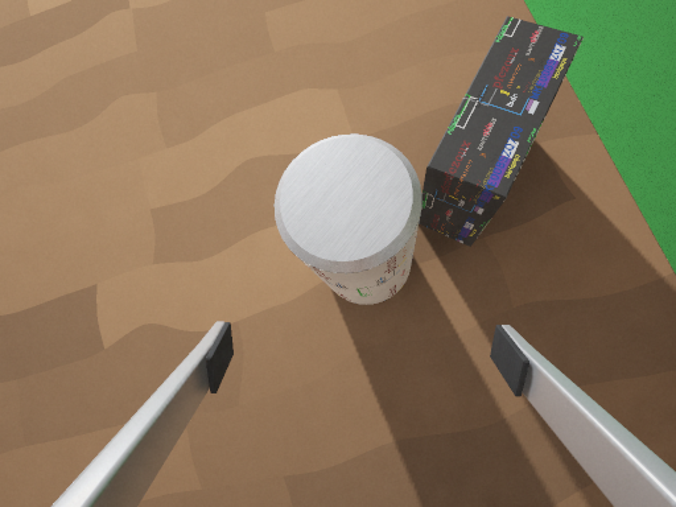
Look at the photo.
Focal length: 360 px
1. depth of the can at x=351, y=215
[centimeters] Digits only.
15.2
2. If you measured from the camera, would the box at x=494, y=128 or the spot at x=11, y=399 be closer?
box at x=494, y=128
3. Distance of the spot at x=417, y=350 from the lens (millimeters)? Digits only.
249
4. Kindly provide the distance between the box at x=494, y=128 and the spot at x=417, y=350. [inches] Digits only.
5.9
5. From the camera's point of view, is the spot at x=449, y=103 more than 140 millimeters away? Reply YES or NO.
YES.
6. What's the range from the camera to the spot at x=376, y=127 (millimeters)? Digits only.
299
